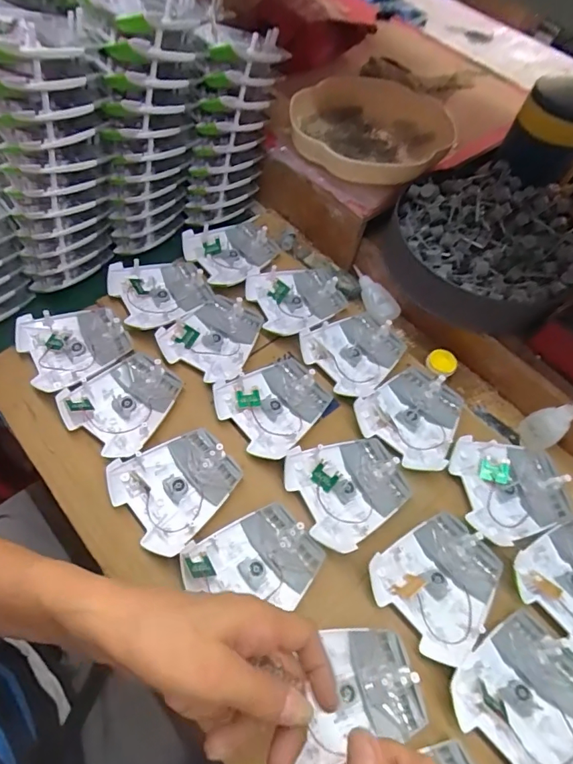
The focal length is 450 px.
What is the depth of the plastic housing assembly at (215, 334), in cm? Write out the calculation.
Edges: (156, 330), (239, 374)
Physical size ~ 10.7 cm
Size in the image = sqrt((239 - 156)**2 + (374 - 330)**2) = 94 px
Distance = focal length * physical size / size in the image = 450 * 10.7 / 94 = 51.2 cm
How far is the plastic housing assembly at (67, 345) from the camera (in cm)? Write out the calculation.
Edges: (15, 347), (132, 347)
Physical size ~ 12.9 cm
Size in the image = 132 - 15 = 117 px
Distance = focal length * physical size / size in the image = 450 * 12.9 / 117 = 49.6 cm
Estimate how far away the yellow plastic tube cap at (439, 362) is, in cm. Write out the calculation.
Edges: (429, 353), (455, 372)
Physical size ~ 3.7 cm
Size in the image = sqrt((455 - 429)**2 + (372 - 353)**2) = 32 px
Distance = focal length * physical size / size in the image = 450 * 3.7 / 32 = 52.0 cm
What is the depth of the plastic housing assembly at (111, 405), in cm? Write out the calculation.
Edges: (69, 430), (174, 374)
Physical size ~ 12.3 cm
Size in the image = sqrt((174 - 69)**2 + (430 - 374)**2) = 119 px
Distance = focal length * physical size / size in the image = 450 * 12.3 / 119 = 46.5 cm
